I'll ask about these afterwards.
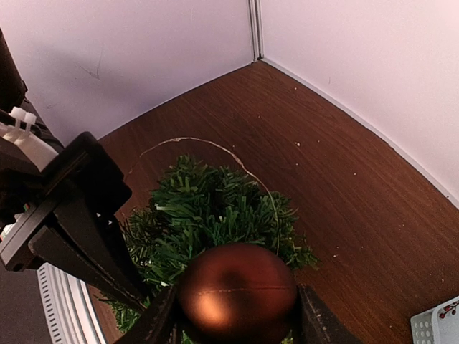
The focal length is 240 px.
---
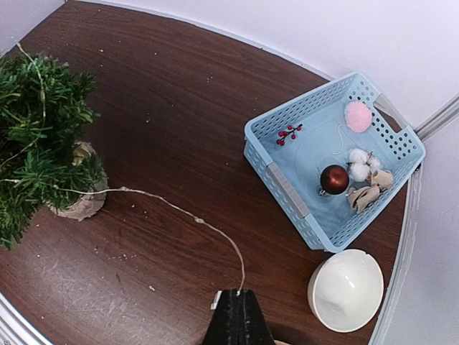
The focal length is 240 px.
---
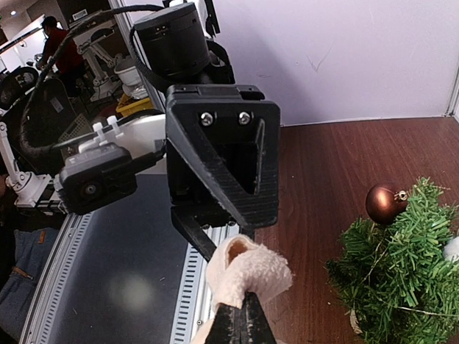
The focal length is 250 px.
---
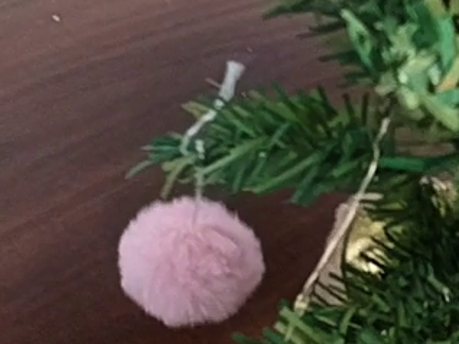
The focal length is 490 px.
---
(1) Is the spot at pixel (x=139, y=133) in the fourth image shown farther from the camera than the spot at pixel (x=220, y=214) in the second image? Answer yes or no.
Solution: no
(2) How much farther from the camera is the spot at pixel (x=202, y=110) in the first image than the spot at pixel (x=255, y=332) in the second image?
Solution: 56.4 centimeters
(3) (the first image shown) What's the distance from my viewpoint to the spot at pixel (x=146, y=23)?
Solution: 53.8 centimeters
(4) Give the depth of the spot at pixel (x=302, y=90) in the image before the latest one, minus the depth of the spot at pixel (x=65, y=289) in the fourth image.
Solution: 45.4 centimeters
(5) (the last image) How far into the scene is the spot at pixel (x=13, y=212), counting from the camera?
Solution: 26.4 centimeters
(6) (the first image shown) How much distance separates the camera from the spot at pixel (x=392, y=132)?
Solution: 49.5 centimeters
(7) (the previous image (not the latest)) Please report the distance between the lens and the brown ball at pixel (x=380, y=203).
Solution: 22.4 centimeters
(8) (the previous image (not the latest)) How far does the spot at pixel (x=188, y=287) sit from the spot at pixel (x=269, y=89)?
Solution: 57.2 centimeters
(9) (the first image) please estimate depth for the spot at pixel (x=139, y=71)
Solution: 62.0 centimeters
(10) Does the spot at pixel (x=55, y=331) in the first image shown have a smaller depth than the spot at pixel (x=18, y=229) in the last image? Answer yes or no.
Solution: no
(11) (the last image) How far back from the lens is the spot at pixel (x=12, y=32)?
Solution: 34.3 centimeters
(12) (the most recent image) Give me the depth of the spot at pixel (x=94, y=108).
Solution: 31.0 centimeters
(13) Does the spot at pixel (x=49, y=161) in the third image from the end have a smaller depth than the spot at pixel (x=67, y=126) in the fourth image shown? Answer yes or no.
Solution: yes
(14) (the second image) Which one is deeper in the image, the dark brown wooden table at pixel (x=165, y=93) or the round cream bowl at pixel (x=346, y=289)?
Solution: the dark brown wooden table
